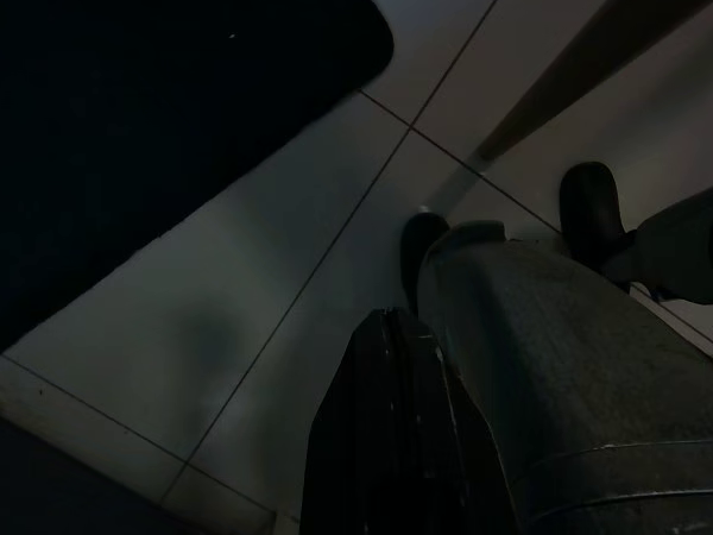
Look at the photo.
point (218, 288) to point (466, 133) straight line (centimetres) = 39.3
farther object (point (462, 467) | point (7, 363)) = point (7, 363)
distance from point (258, 517) to point (462, 467) (centimetres) = 78.0
distance from camera to point (466, 133) (centimetres) = 62.0
estimated depth of point (218, 288) (centimetres) = 66.1
